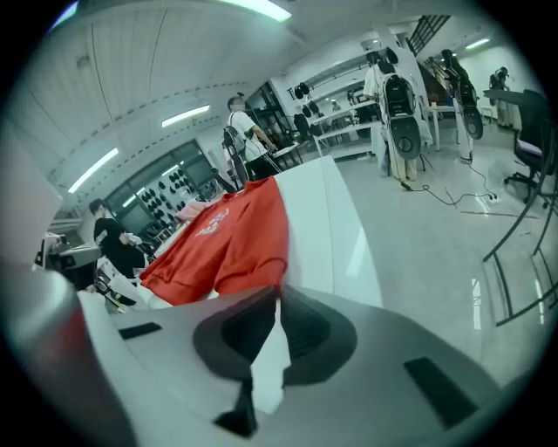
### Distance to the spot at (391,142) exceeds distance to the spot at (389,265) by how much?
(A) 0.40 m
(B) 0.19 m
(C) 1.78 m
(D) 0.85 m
A

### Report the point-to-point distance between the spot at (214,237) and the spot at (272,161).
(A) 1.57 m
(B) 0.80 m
A

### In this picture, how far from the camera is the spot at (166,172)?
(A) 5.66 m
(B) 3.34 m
B

